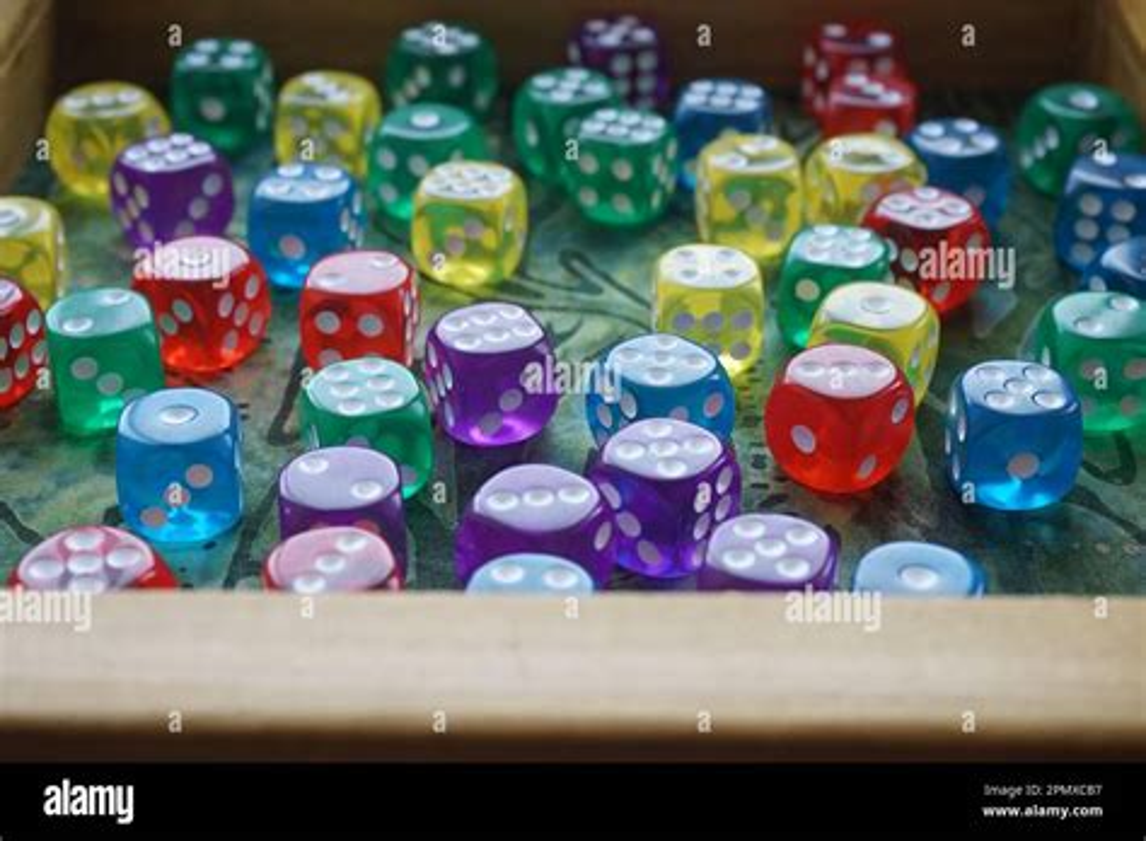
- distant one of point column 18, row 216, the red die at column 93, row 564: point column 18, row 216
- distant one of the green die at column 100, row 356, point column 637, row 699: green die at column 100, row 356
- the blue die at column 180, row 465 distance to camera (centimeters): 37
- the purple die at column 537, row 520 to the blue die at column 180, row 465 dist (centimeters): 5
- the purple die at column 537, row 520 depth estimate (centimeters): 35
